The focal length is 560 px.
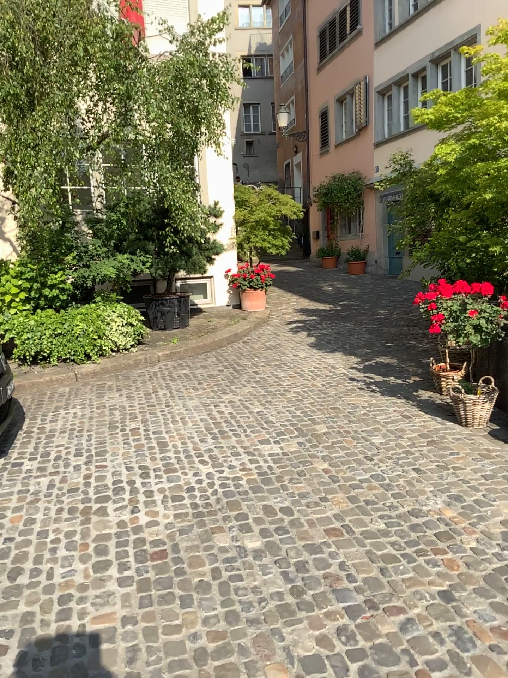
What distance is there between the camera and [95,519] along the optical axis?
3062mm

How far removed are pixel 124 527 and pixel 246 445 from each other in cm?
131

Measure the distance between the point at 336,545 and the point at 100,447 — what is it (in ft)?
6.80

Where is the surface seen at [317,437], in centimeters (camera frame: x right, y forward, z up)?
(47, 421, -75)

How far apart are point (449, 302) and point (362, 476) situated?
1650 mm

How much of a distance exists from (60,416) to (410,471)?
120 inches

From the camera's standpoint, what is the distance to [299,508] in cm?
313

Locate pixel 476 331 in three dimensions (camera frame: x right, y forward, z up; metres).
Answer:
(1.76, 4.48, 0.05)

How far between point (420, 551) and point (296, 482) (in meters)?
0.96

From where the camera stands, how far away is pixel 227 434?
14.2 ft

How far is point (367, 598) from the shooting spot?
2342 millimetres

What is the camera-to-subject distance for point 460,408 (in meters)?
4.36

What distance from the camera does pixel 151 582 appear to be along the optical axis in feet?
8.18

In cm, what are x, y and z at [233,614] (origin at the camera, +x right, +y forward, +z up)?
(-9, 227, -112)

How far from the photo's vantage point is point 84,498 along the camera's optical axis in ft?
10.9

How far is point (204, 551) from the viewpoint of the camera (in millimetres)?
2727

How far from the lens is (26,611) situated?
233cm

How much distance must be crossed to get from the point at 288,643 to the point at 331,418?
2.59m
